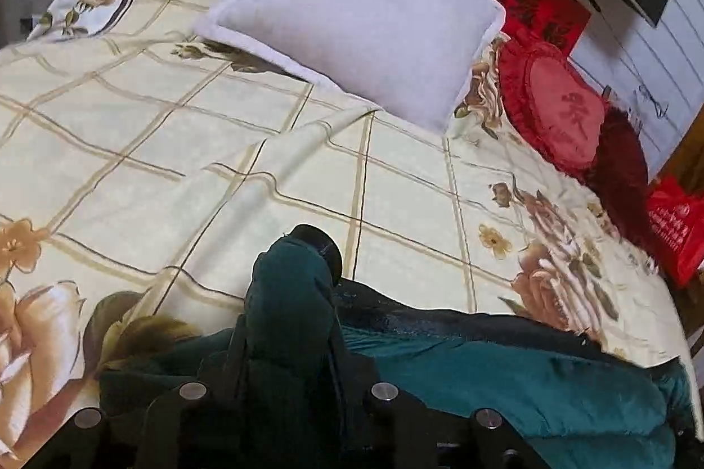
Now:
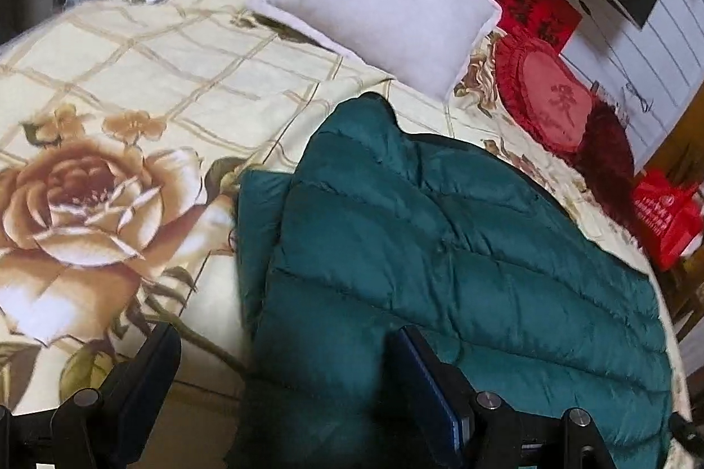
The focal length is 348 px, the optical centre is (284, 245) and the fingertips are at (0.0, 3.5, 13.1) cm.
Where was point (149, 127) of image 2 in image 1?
[22, 254]
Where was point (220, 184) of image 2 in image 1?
[102, 343]
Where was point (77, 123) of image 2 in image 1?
out of view
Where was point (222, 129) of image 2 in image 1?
[116, 245]
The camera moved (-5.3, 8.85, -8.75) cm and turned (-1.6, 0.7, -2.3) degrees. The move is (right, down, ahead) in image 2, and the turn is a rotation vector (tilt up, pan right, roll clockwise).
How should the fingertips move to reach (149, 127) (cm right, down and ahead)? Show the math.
Same point in image 1: (22, 254)
Lens distortion: too large to triangulate
Depth: about 26.2 cm
Right of the camera: about -11.2 cm
Down from the camera: about -9.9 cm
From the fingertips = (right, down, depth) - fingertips = (-11.2, -9.9, 26.2) - (0.0, 3.5, 13.1) = (-11.2, -13.4, 13.1) cm
If I closed now, would that point be between the fingertips? no
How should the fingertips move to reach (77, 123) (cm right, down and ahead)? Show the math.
Same point in image 1: out of view, so can't triangulate
Depth: about 24.2 cm
Right of the camera: about -17.4 cm
Down from the camera: about -10.3 cm
From the fingertips = (right, down, depth) - fingertips = (-17.4, -10.3, 24.2) - (0.0, 3.5, 13.1) = (-17.4, -13.8, 11.1) cm
If I closed now, would that point be between the fingertips? no
